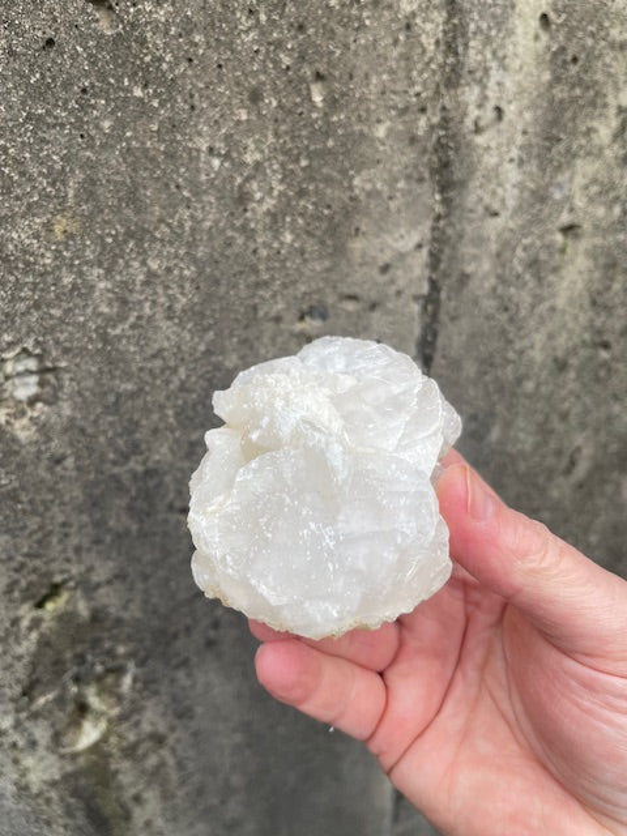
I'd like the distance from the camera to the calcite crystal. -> around 11.8 inches
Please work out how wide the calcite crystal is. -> around 2.7 inches
